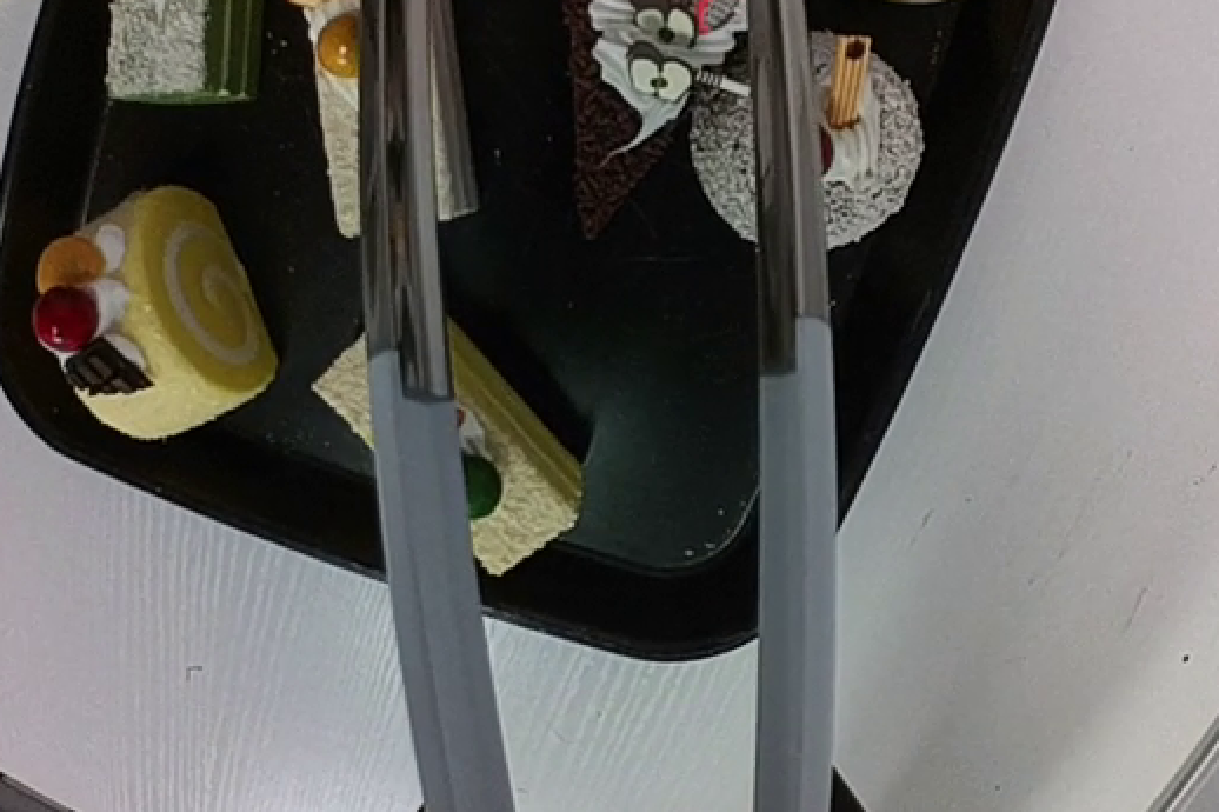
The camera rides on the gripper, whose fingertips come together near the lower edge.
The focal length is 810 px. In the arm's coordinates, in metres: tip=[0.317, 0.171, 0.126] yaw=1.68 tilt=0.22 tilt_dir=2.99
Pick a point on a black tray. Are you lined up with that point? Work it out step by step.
Black tray: pixel (617, 551)
Going straight down, the gripper lands at: (611, 458)
Gap right in the image ≈ 0.001 m
Gap up in the image ≈ -0.028 m
Image right, in the arm's axes = (cos(yaw), sin(yaw)) = (cos(1.68), sin(1.68)) = (-0.109, 0.994)
Image up, in the arm's axes = (-sin(yaw), cos(yaw)) = (-0.994, -0.109)
Move = gap right × image right + gap up × image up = 0.001 × (-0.109, 0.994) + (-0.028) × (-0.994, -0.109) = (0.028, 0.004) m
Target = tip + move = (0.317, 0.171) + (0.028, 0.004) = (0.345, 0.175) m
Length of the move = √(0.028² + 0.004²) = 0.028 m
Lined up (within 0.02 m)? 0.028 ≥ 0.02, so no
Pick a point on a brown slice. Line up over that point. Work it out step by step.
Brown slice: pixel (627, 55)
Going straight down, the gripper lands at: (611, 458)
Gap right in the image ≈ 0.005 m
Gap up in the image ≈ 0.100 m
Image right, in the arm's axes = (cos(yaw), sin(yaw)) = (cos(1.68), sin(1.68)) = (-0.109, 0.994)
Image up, in the arm's axes = (-sin(yaw), cos(yaw)) = (-0.994, -0.109)
Move = gap right × image right + gap up × image up = 0.005 × (-0.109, 0.994) + 0.100 × (-0.994, -0.109) = (-0.100, -0.006) m
Target = tip + move = (0.317, 0.171) + (-0.100, -0.006) = (0.217, 0.165) m
Length of the move = √((-0.100)² + (-0.006)²) = 0.100 m
Lined up before the move (within 0.02 m)? 0.100 ≥ 0.02, so no
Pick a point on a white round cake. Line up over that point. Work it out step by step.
White round cake: pixel (881, 177)
Going straight down, the gripper lands at: (611, 458)
Gap right in the image ≈ 0.062 m
Gap up in the image ≈ 0.075 m
Image right, in the arm's axes = (cos(yaw), sin(yaw)) = (cos(1.68), sin(1.68)) = (-0.109, 0.994)
Image up, in the arm's axes = (-sin(yaw), cos(yaw)) = (-0.994, -0.109)
Move = gap right × image right + gap up × image up = 0.062 × (-0.109, 0.994) + 0.075 × (-0.994, -0.109) = (-0.081, 0.053) m
Target = tip + move = (0.317, 0.171) + (-0.081, 0.053) = (0.236, 0.224) m
Length of the move = √((-0.081)² + 0.053²) = 0.097 m
Lined up before the move (within 0.02 m)? 0.097 ≥ 0.02, so no
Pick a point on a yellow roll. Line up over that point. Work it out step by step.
Yellow roll: pixel (156, 314)
Going straight down, the gripper lands at: (611, 458)
Gap right in the image ≈ -0.099 m
Gap up in the image ≈ 0.052 m
Image right, in the arm's axes = (cos(yaw), sin(yaw)) = (cos(1.68), sin(1.68)) = (-0.109, 0.994)
Image up, in the arm's axes = (-sin(yaw), cos(yaw)) = (-0.994, -0.109)
Move = gap right × image right + gap up × image up = -0.099 × (-0.109, 0.994) + 0.052 × (-0.994, -0.109) = (-0.041, -0.104) m
Target = tip + move = (0.317, 0.171) + (-0.041, -0.104) = (0.276, 0.067) m
Length of the move = √((-0.041)² + (-0.104)²) = 0.112 m
Lined up before the move (within 0.02 m)? 0.112 ≥ 0.02, so no
